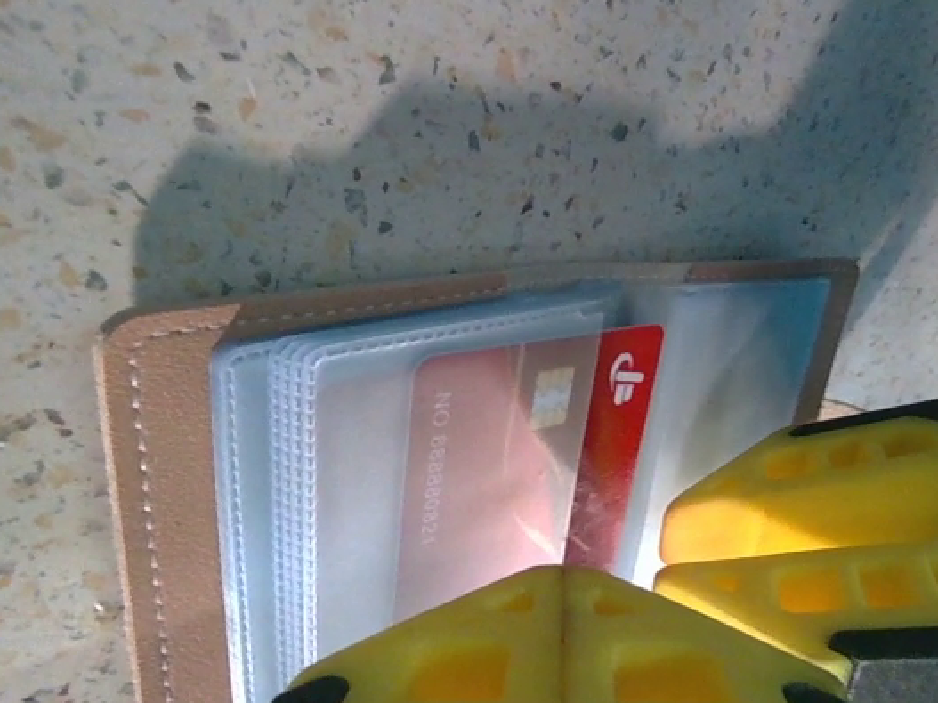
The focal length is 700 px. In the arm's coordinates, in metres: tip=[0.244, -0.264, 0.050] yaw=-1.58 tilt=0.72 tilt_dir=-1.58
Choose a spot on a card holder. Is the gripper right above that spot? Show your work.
Card holder: pixel (153, 495)
Where the gripper would land: (449, 504)
Offset right in the picture ≈ -0.038 m
Offset up in the picture ≈ 0.017 m
Picture right, in the arm's axes = (cos(yaw), sin(yaw)) = (cos(-1.58), sin(-1.58)) = (-0.009, -1.000)
Picture up, in the arm's axes = (-sin(yaw), cos(yaw)) = (1.000, -0.009)
Move = offset right × picture right + offset up × picture up = -0.038 × (-0.009, -1.000) + 0.017 × (1.000, -0.009) = (0.017, 0.038) m
Goal = tip + move = (0.244, -0.264) + (0.017, 0.038) = (0.261, -0.226) m
Length of the move = √(0.017² + 0.038²) = 0.042 m
Lined up (within 0.02 m)? 0.042 ≥ 0.02, so no
